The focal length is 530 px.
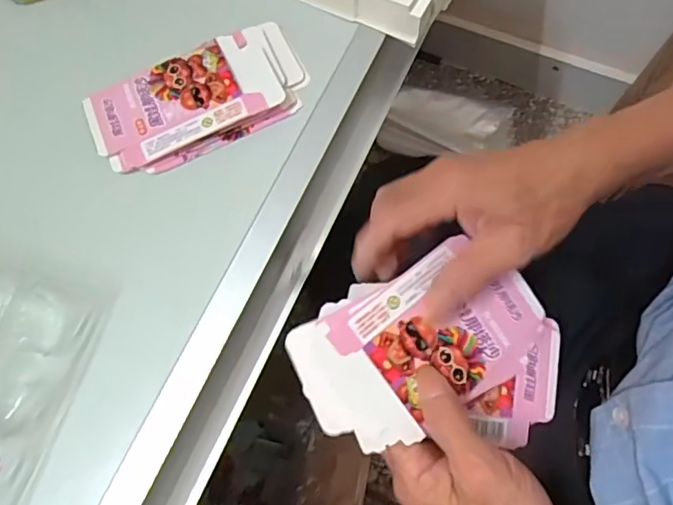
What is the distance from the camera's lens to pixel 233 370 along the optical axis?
16.77 inches

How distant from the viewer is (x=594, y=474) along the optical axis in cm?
32.8

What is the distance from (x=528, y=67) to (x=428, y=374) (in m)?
1.10

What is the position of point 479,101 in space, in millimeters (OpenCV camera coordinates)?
(337, -356, 1246)

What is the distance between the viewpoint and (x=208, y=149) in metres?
0.41

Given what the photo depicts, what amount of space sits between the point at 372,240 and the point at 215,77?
0.20 m

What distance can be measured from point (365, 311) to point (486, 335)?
8.4cm

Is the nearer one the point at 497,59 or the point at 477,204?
the point at 477,204

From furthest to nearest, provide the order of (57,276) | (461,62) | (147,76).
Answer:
(461,62) → (147,76) → (57,276)

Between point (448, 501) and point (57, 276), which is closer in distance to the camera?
point (448, 501)

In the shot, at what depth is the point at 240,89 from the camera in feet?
1.35

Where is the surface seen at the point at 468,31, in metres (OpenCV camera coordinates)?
(0.305, -0.509, 1.216)

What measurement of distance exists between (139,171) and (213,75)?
9.6cm

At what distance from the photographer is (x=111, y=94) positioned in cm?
42.8

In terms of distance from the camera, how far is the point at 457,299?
32.3cm

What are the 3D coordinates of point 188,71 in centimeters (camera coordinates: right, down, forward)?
(-11.9, -14.5, 42.4)

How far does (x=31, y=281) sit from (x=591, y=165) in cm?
37.9

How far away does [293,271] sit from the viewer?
0.44 meters

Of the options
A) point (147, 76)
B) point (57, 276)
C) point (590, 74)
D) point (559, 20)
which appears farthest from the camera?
point (590, 74)

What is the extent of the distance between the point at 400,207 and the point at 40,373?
0.26 meters

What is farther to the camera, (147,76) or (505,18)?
(505,18)

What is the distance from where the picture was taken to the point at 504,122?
47.16 inches

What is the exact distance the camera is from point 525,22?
1.17 meters
